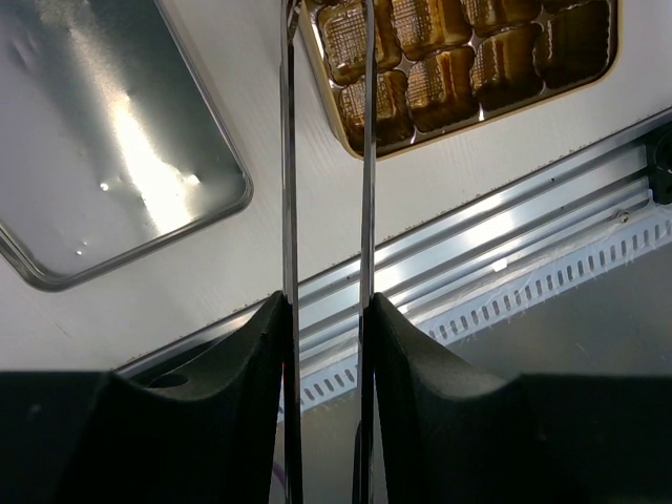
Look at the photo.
Of the pair the point at 532,85 and the point at 462,201, the one farther out is the point at 462,201.
From the viewpoint of this photo, the point at 211,146 is 29.2cm away.
The additional distance from the camera to the point at 355,375, beyond the point at 555,68, is 11.9cm.
Of the point at 138,83 and the point at 305,298, the more distant from the viewpoint is the point at 305,298.
